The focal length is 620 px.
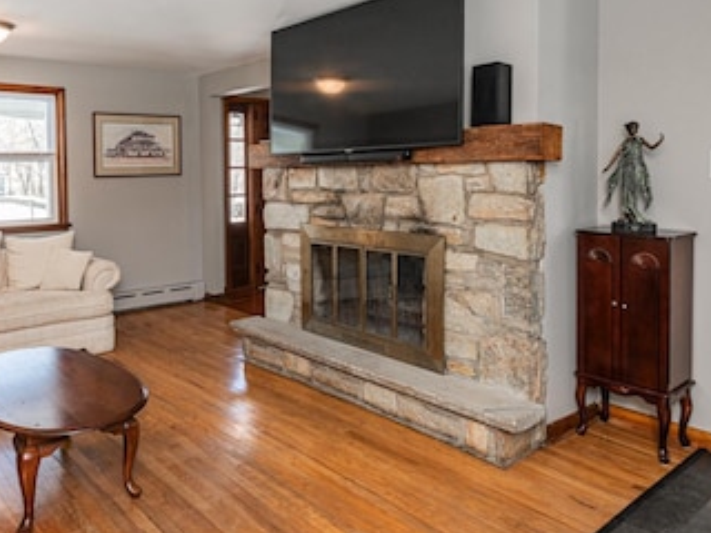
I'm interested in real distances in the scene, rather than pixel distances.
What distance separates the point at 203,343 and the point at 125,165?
1.95 m

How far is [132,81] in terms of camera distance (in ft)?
17.9

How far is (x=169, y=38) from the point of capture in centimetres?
427

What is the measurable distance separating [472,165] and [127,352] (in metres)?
2.86

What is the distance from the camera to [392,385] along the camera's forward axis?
333 centimetres

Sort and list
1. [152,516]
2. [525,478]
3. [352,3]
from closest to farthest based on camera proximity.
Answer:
[152,516]
[525,478]
[352,3]

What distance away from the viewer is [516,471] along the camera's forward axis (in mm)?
2988

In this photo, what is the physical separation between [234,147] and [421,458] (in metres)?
4.05

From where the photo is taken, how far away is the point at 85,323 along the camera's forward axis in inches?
173

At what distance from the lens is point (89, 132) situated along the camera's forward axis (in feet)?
17.1

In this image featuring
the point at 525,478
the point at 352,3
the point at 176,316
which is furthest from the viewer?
the point at 176,316

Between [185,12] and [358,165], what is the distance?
144cm

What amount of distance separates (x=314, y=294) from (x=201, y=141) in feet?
8.81

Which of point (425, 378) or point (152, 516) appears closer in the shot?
point (152, 516)

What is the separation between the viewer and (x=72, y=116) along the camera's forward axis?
16.7ft

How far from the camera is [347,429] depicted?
332cm

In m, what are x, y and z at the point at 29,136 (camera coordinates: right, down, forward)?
(-2.83, -1.12, 4.91)

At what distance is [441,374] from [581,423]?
69 centimetres

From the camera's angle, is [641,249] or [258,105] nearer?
[641,249]

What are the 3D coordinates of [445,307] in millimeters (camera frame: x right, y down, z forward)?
(439, 193, 3403)

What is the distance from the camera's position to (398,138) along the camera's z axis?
11.0 feet

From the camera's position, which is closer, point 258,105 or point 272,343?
point 272,343

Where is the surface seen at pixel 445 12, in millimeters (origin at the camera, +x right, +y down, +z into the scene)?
(435, -1272, 3054)
